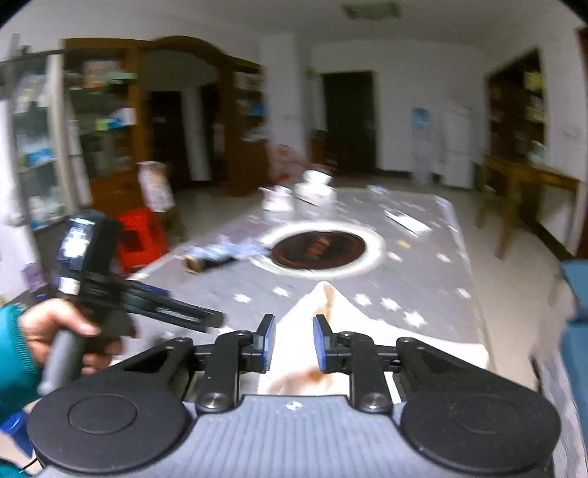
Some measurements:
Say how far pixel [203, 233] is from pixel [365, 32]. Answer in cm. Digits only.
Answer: 409.4
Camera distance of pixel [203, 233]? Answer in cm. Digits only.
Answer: 280.6
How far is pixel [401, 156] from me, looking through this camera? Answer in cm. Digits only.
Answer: 437.7
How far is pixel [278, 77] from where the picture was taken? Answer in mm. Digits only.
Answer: 3761
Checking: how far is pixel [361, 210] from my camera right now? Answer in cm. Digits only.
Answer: 86.7
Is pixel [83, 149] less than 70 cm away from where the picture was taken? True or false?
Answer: false
